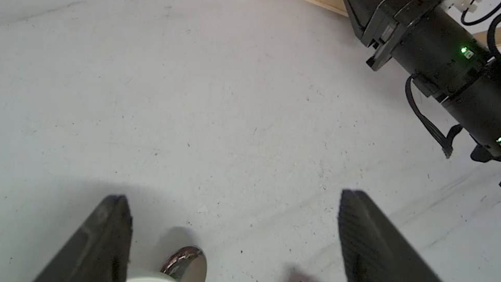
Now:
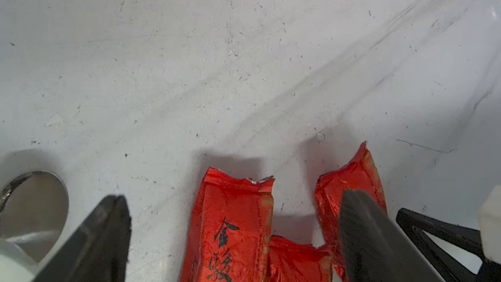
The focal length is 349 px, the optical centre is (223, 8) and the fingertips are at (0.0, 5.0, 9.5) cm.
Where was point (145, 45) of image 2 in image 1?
[265, 165]
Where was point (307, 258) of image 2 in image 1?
out of view
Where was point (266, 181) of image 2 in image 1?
out of view
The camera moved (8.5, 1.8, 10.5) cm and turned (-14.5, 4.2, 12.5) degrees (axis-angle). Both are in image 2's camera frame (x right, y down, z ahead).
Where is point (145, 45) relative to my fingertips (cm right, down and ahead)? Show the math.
In image 1: (265, 165)
Lens distortion: small
Without the rotation = (265, 165) rotated by (14.5, -4.2, -12.5) degrees = (258, 59)
Parallax in x = 258 - 145 = 113 px
Pixels from centre = 258 - 223 = 35 px
Depth = (focal length * move right - pixels from centre * move ahead) / parallax = (349 * 8.5 - 35 * 10.5) / 113 = (2966.5 - 367.5) / 113 = 2599 / 113 = 23.0 cm
Right of the camera ≈ -5.2 cm
Down from the camera ≈ 2.3 cm
Offset = (right, down, depth) - fingertips = (-5.2, 2.3, 23.0) - (0.0, 5.0, 9.5) = (-5.2, -2.7, 13.5) cm
Would the fingertips close on that exact spot? no
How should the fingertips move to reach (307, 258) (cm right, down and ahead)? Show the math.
In image 1: out of view, so can't triangulate
Estimated depth ≈ 23.9 cm
Right of the camera ≈ 5.7 cm
Down from the camera ≈ 16.0 cm
Offset = (right, down, depth) - fingertips = (5.7, 16.0, 23.9) - (0.0, 5.0, 9.5) = (5.7, 11.0, 14.4) cm
Would the fingertips close on that exact spot? no
